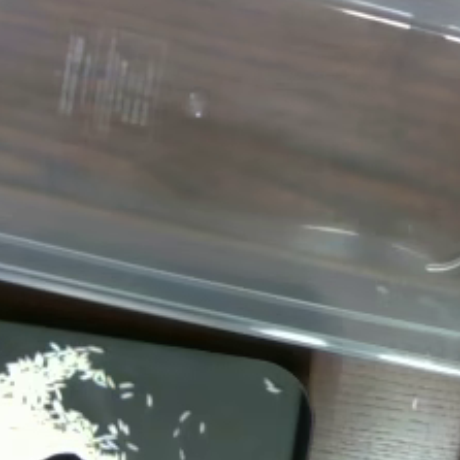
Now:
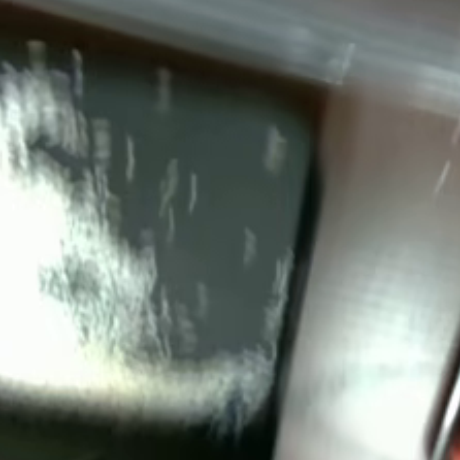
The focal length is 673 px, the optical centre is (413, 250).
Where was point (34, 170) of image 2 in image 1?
[67, 425]
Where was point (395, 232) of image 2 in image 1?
[376, 459]
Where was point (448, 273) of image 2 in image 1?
out of view
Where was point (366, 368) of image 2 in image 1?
out of view
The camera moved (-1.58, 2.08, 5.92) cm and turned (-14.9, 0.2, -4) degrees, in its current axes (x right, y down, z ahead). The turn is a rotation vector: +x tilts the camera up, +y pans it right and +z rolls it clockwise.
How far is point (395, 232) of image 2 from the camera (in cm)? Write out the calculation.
Same point in image 1: (376, 459)
Lens distortion: small
Corrected for the turn = (376, 459) rotated by (14.9, -0.2, 4) degrees = (367, 275)
Parallax in y = 275 - 232 = 43 px
Pixels from centre = 275 - 250 = 25 px
Depth = (focal length · move down - pixels from centre · move ahead) / parallax = (673 · 2.08 - 25 · 5.92) / 43 = (1399.84 - 148) / 43 = 1251.84 / 43 = 29.1 cm
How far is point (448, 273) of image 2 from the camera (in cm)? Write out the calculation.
Same point in image 1: out of view, so can't triangulate
Depth by eye ≈ 29.7 cm
